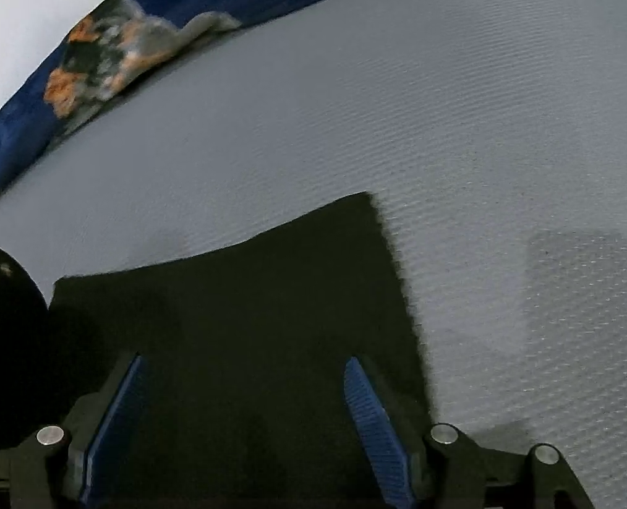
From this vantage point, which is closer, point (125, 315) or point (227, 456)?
point (227, 456)

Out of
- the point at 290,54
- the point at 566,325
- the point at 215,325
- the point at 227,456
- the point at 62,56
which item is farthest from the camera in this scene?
the point at 62,56

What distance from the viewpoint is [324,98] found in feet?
0.88

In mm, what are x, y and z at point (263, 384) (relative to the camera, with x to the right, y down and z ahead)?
(-23, 62, 172)

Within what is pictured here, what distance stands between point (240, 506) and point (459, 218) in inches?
6.70

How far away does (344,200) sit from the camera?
209mm

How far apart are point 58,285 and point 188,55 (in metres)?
0.32

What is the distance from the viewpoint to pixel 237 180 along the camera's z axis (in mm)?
261

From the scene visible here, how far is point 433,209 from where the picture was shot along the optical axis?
0.19 m

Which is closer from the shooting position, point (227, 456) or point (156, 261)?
point (227, 456)

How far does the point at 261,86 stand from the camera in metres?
0.31

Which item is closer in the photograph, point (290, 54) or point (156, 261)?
point (156, 261)

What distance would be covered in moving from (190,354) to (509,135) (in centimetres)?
21.9

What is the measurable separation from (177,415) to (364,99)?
9.19 inches

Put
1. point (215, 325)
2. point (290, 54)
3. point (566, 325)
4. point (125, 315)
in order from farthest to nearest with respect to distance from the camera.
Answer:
point (290, 54) → point (125, 315) → point (215, 325) → point (566, 325)

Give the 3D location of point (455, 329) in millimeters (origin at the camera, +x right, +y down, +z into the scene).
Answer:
(63, 32, 157)

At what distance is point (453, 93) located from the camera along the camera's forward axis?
0.22m

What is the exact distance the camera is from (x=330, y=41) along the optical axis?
1.010 feet

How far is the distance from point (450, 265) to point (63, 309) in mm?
279

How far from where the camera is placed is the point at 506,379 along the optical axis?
0.14 m

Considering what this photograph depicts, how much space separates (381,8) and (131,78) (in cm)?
31.9

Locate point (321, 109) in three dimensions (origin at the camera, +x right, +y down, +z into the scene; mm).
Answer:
(9, -105, 264)

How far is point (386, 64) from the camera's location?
262mm
